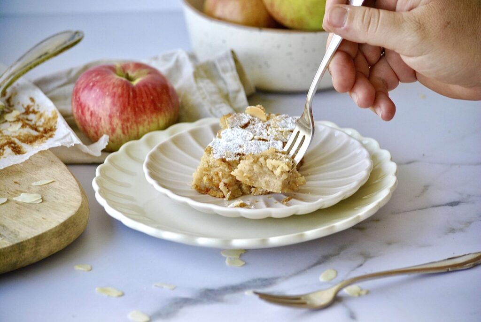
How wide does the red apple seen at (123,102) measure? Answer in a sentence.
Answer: It's about 76 millimetres across.
